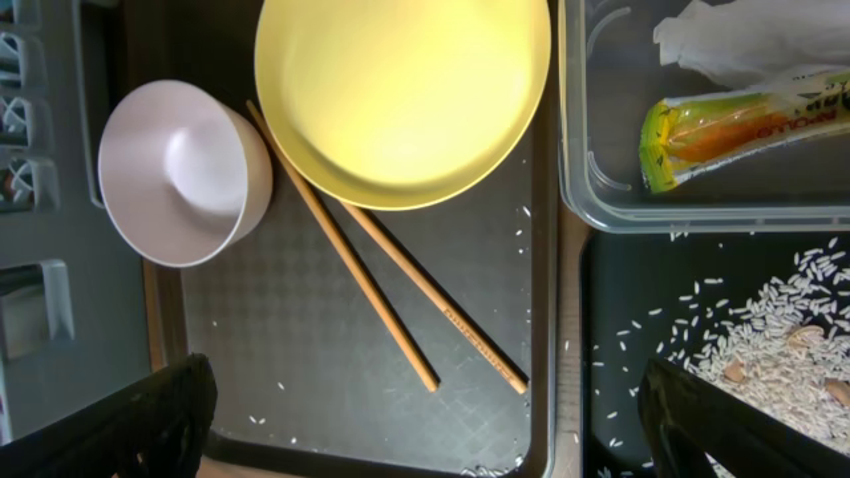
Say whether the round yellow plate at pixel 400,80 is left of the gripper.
Yes
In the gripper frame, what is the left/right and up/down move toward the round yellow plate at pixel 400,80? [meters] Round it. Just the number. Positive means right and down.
(-0.01, -0.05)
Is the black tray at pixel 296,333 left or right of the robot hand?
left
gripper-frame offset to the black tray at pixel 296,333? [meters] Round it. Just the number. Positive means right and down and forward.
(-0.09, 0.13, 0.19)
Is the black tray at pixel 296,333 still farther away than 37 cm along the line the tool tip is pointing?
No
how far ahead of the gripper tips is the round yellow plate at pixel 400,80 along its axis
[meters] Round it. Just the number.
0.22
